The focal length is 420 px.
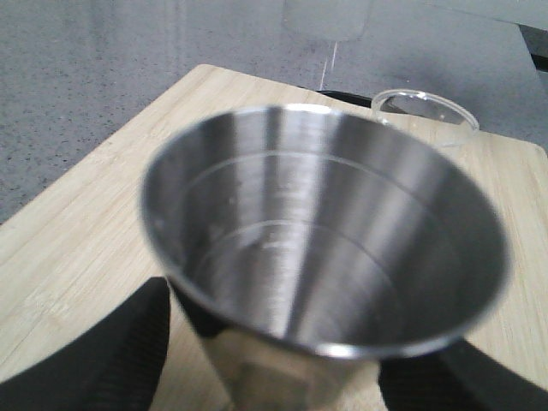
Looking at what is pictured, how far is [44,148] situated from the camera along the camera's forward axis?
0.270 m

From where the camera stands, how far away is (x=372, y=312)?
0.401ft

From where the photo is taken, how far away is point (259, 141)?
0.370 feet

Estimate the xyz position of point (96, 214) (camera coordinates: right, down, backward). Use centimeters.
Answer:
(-8.7, 1.3, -20.7)

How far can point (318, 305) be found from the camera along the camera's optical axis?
14.0 centimetres

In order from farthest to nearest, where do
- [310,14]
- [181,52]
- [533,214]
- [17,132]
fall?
[310,14] > [181,52] > [17,132] > [533,214]

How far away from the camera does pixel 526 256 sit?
221mm

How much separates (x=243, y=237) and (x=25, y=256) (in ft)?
0.368

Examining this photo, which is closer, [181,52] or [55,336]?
[55,336]

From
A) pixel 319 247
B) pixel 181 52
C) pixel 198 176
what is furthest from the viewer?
pixel 181 52

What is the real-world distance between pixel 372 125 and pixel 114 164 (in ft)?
0.570

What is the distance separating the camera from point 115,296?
173 millimetres

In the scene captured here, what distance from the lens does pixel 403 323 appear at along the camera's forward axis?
0.353 ft

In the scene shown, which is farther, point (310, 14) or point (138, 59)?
point (310, 14)

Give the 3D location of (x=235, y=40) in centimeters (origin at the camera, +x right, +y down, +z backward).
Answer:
(-4.3, -15.9, -45.7)

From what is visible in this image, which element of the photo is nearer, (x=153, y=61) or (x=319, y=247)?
(x=319, y=247)

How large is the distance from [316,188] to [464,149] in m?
0.217

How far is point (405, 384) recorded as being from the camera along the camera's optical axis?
89 mm

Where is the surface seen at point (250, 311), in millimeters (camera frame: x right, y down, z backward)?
(-8, 41, -142)

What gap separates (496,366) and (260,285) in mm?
77

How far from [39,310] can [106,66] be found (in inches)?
10.35

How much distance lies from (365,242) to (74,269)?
12.6 cm

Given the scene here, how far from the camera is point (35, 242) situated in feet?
0.618
